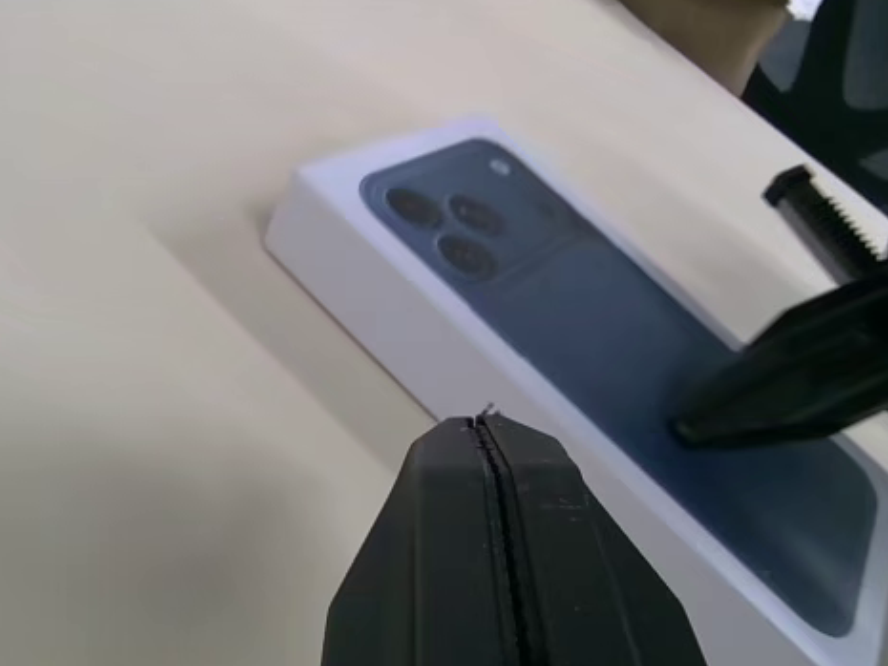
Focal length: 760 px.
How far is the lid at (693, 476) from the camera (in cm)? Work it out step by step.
Physical size ≈ 16.7 cm
Endpoints: (358, 151), (879, 656)
Apparent size = sqrt((879 - 358)^2 + (656 - 151)^2) = 726 px
Depth = focal length * physical size / apparent size = 760 * 16.7 / 726 = 17.5 cm
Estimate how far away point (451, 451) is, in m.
0.083
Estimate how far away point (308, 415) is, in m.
0.158
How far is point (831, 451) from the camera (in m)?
0.208
